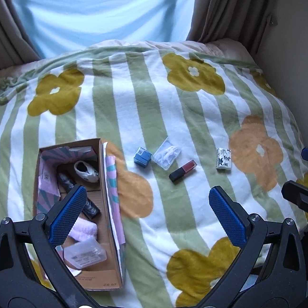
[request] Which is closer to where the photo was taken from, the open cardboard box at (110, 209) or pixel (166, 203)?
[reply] The open cardboard box at (110, 209)
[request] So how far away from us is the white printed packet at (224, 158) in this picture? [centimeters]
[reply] 40.7cm
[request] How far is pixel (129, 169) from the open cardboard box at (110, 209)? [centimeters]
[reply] 15.1cm
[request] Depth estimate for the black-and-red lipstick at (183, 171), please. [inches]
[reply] 15.1in
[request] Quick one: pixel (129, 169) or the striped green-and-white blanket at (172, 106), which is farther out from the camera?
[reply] The striped green-and-white blanket at (172, 106)
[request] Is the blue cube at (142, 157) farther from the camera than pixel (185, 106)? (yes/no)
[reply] No
